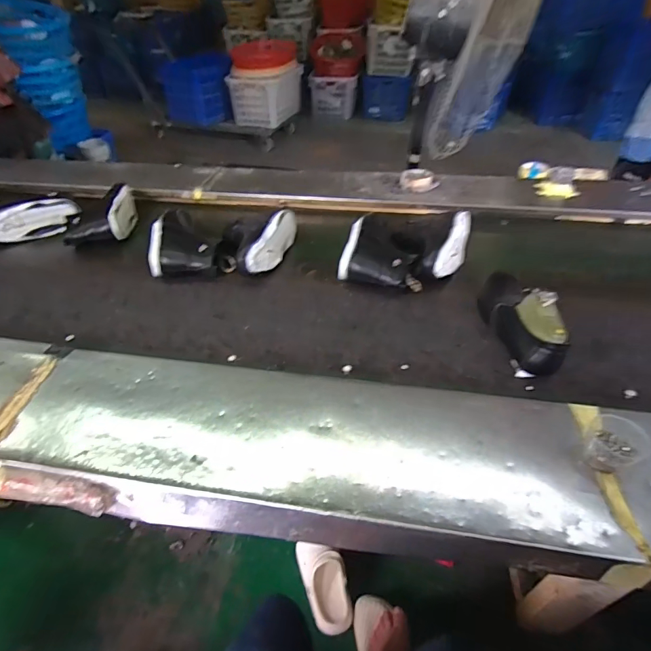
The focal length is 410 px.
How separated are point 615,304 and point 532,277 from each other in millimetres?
159

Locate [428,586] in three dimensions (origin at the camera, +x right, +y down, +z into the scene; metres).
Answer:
(0.278, 0.711, 1.077)

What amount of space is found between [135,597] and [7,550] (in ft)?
1.298

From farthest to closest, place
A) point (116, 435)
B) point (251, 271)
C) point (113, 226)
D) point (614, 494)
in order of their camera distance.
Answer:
1. point (113, 226)
2. point (251, 271)
3. point (116, 435)
4. point (614, 494)

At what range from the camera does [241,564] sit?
99.9 centimetres

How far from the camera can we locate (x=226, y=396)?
2.028ft

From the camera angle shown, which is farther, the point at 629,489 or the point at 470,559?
the point at 470,559

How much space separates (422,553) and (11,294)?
3.973ft

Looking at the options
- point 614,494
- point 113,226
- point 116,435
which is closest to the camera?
point 614,494

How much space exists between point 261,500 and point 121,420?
0.254m

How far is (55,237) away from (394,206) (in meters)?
0.912

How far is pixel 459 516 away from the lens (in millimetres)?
479

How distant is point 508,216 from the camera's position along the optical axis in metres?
1.162

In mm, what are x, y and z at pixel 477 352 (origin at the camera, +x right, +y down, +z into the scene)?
(267, 52, 752)

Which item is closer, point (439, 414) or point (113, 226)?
point (439, 414)

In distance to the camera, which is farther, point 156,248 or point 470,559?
point 470,559

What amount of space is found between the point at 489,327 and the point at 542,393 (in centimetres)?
15.6

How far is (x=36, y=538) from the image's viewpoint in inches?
42.51

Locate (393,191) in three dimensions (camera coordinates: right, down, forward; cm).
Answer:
(18.8, -37.3, 122.5)

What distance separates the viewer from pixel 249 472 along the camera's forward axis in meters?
0.518

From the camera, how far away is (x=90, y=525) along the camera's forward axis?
42.18 inches

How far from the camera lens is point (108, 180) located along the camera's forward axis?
62.90 inches

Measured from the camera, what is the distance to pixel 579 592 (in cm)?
77.7
